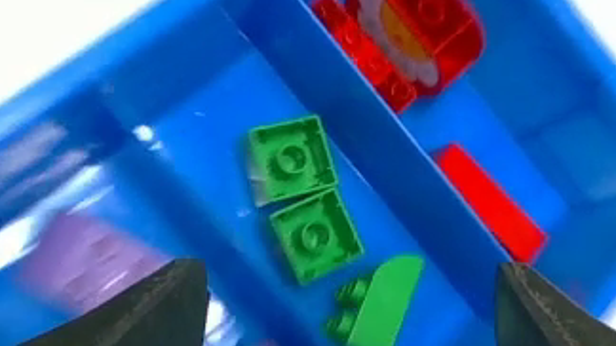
> The gripper needs to line up with the purple lego near (80, 263); what side-to-side move does that take in centimetres? Tell me briefly.
Looks like 10.4 centimeters left.
> how much left or right till im lined up with the green lego near (373, 301)
(in centimetres) Tell me briefly.
0.5 centimeters right to line up with the green lego near (373, 301).
> If the gripper moves 23 centimeters in the direction it points, is it still short of the small green studded plastic brick near (288, 153), or not?
no
> how far is the purple lego near (80, 263) in front of gripper along the direction its pointing
(in centimetres) Tell me briefly.
Around 7.3 centimeters forward.
> gripper to the small green studded plastic brick near (288, 153): go left or go right? Tell me briefly.
I'd say left.
> Looking down the gripper's axis, how far ahead of the tips is the green lego near (373, 301) in centimetres? Tell me briefly.
About 7.9 centimeters along the axis.
